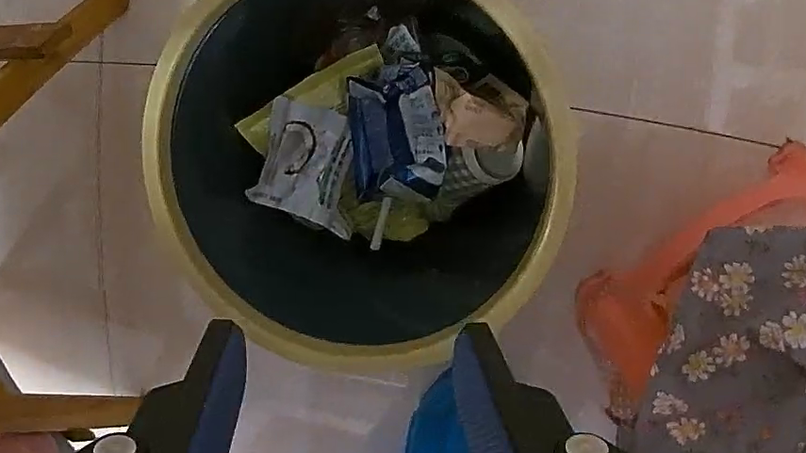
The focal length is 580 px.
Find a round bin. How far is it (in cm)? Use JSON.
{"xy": [314, 298], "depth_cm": 38.5}
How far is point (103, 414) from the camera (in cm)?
60.7
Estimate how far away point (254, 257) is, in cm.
39.0
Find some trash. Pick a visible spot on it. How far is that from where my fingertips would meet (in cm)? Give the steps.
Where the fingertips would meet: at (353, 360), depth ≈ 12.9 cm
Trash: at (309, 153), depth ≈ 41.1 cm
Forward = object depth - fingertip depth = 41.1 - 12.9 = 28.2 cm
Right of the fingertips ≈ -2.9 cm
Down from the fingertips ≈ -7.1 cm
Total distance = sqrt(forward^2 + right^2 + down^2) = sqrt(28.2^2 + (-2.9)^2 + (-7.1)^2) = 29.2 cm
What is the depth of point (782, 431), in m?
0.214
